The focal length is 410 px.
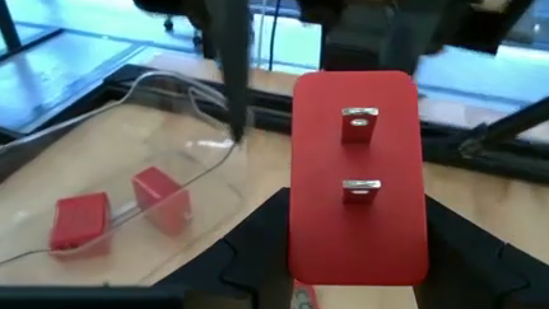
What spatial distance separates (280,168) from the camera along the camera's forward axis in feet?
1.687

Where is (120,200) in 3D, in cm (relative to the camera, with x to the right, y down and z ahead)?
(-16.6, 4.9, 46.7)

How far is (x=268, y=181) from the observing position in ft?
1.629

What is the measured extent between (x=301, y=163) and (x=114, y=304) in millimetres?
54

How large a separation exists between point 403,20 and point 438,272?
0.385 feet

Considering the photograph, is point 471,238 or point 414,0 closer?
point 471,238

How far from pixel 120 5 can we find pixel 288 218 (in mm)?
3941

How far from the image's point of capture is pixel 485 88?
94.26 inches

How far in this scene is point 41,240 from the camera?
42.2 centimetres

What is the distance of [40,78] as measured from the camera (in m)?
2.539

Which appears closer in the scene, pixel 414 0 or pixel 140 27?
pixel 414 0

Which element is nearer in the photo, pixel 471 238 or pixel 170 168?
pixel 471 238

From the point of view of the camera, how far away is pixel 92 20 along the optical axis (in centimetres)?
325.1

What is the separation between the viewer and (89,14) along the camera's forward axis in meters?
3.376

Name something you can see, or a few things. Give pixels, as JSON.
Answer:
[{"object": "block", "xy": [357, 174]}]

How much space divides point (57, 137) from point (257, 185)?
0.270 m

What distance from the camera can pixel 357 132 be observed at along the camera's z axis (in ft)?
0.267

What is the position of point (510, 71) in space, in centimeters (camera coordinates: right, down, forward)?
(158.4, -55.5, 261.3)
